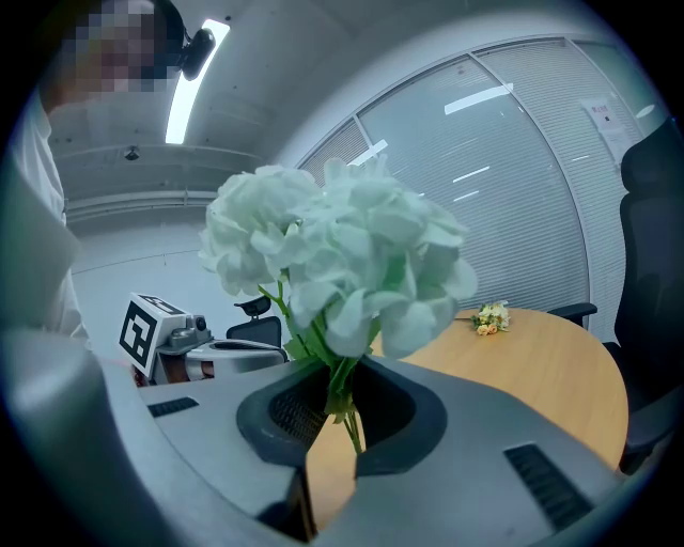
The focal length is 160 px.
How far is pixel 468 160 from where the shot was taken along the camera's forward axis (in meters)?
0.702

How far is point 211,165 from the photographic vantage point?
1796 mm

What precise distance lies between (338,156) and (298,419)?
1.584m

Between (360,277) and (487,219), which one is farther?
(487,219)

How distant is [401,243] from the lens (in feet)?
0.225

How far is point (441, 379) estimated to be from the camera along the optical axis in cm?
6.2

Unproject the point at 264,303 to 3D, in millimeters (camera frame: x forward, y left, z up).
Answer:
(1315, 703, -272)

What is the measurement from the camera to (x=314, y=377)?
77 mm

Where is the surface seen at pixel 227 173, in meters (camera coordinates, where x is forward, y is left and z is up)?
(2.084, 1.961, 1.657)

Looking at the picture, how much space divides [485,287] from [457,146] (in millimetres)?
873

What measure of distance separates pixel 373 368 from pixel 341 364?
0.065 feet

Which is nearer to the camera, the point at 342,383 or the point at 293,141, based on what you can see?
the point at 342,383

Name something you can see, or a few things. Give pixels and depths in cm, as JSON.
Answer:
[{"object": "white flowers", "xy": [336, 267], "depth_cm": 7.1}]

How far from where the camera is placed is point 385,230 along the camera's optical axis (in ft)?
0.224

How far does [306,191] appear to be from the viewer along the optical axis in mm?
83

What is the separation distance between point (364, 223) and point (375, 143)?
1360mm

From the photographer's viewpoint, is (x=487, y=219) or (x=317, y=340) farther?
(x=487, y=219)

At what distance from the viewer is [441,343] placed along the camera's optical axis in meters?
0.560
